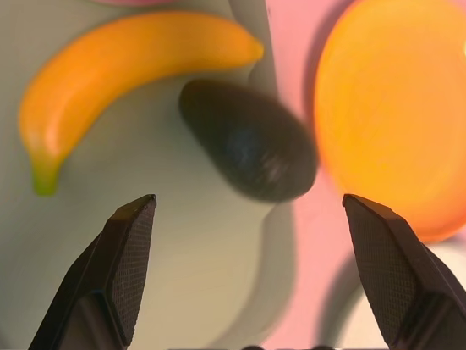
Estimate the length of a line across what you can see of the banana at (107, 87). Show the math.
Actual size ≈ 13.9 cm
Opposite edges: (23, 143), (217, 16)
Size in the image = √((217 − 23)² + (143 − 16)²) = 232 px
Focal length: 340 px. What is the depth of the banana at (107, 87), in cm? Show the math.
Depth = focal length × actual size / size in the image = 340 × 13.9 / 232 = 20.4 cm
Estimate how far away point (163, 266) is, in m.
0.214
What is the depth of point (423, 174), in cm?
27.7
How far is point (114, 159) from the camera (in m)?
0.203
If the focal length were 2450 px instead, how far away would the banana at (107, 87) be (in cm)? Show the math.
Depth = focal length × actual size / size in the image = 2450 × 13.9 / 232 = 146.8 cm
